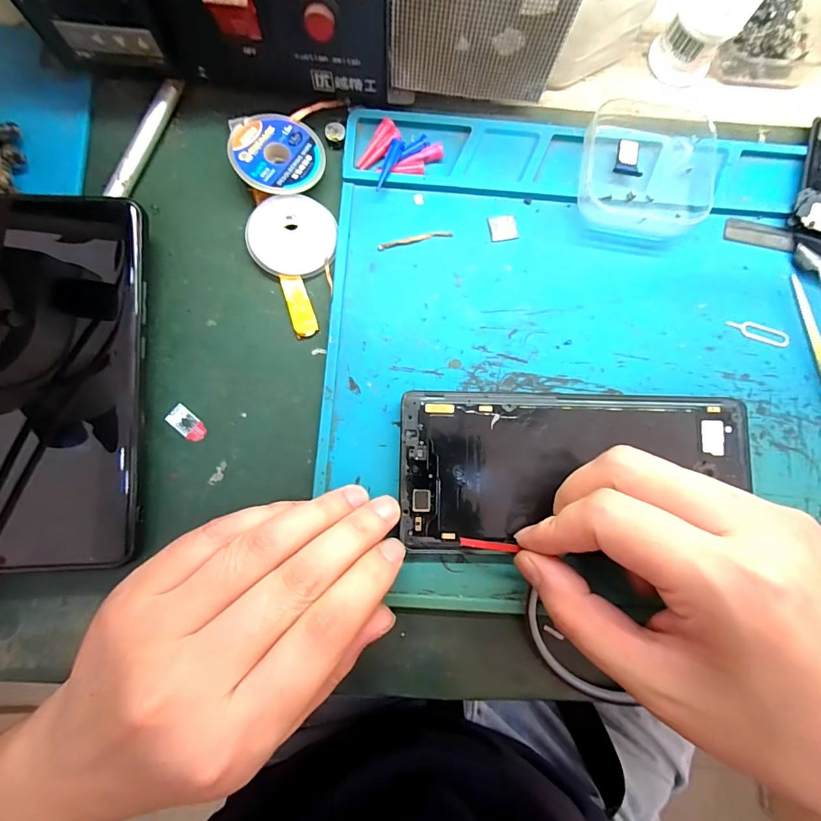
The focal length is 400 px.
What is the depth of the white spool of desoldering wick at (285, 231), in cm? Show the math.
Edges: (244, 236), (337, 236)
Physical size ≈ 4.7 cm
Size in the image = 337 - 244 = 93 px
Distance = focal length · physical size / size in the image = 400 · 4.7 / 93 = 20.2 cm
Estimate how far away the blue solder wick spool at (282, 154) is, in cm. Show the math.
Edges: (226, 152), (325, 152)
Physical size ≈ 5.0 cm
Size in the image = 325 - 226 = 99 px
Distance = focal length · physical size / size in the image = 400 · 5.0 / 99 = 20.2 cm
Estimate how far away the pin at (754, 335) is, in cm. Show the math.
Edges: (725, 323), (789, 342)
Physical size ≈ 3.4 cm
Size in the image = √((789 - 725)² + (342 - 323)²) = 67 px
Distance = focal length · physical size / size in the image = 400 · 3.4 / 67 = 20.3 cm
